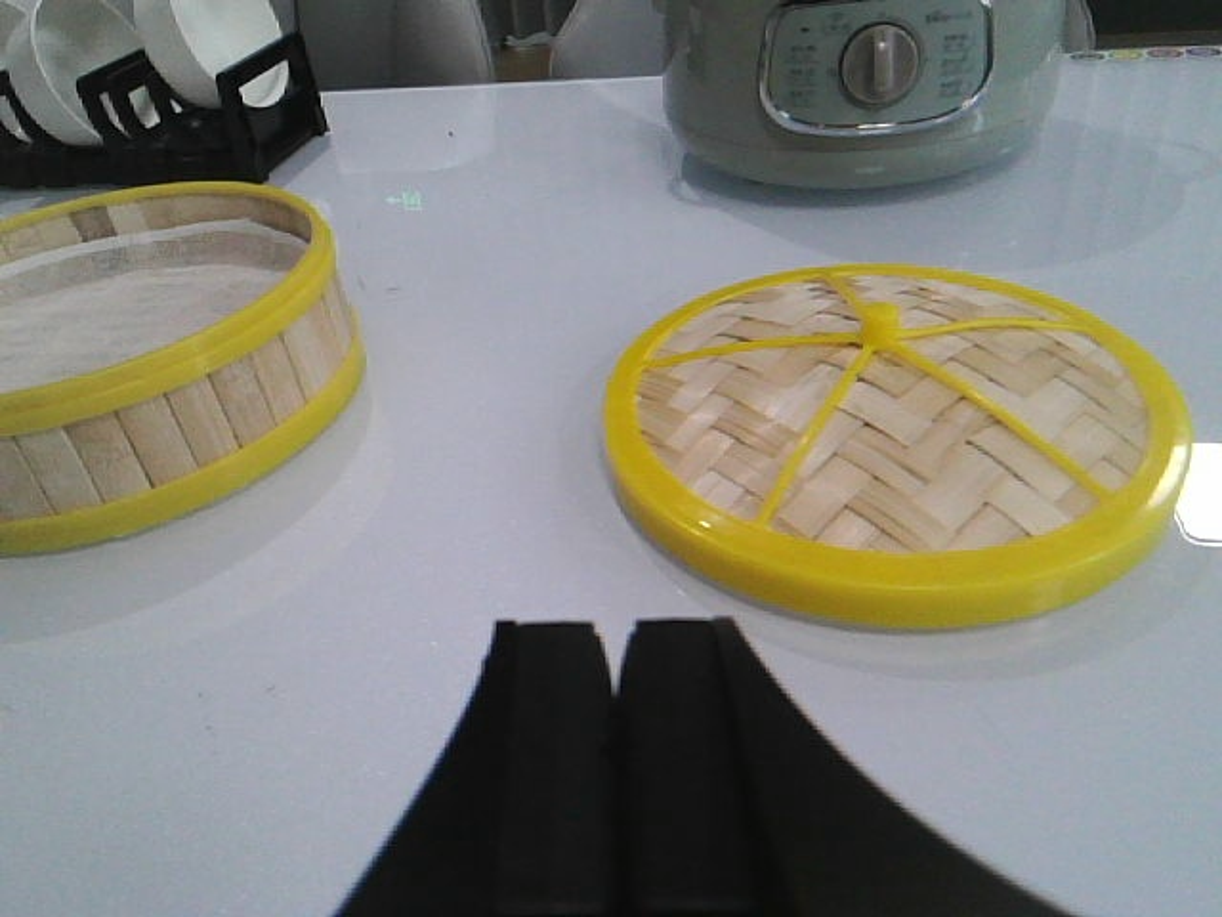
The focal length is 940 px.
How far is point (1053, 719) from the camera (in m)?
0.268
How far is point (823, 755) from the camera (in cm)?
8.5
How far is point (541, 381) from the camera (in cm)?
43.9
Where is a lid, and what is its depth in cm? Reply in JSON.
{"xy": [896, 434], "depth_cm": 32.5}
